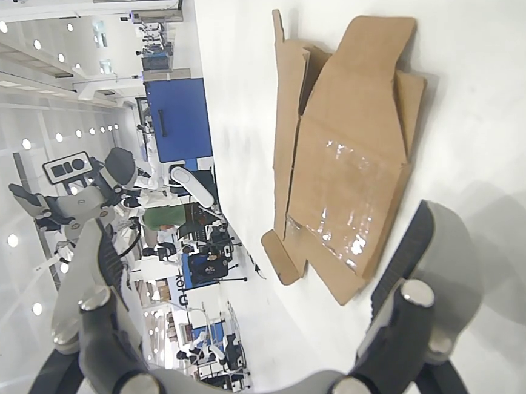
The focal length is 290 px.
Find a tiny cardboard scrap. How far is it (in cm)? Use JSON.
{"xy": [347, 112], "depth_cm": 15.2}
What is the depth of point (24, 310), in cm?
494.3
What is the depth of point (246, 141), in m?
0.40
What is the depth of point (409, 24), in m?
0.12
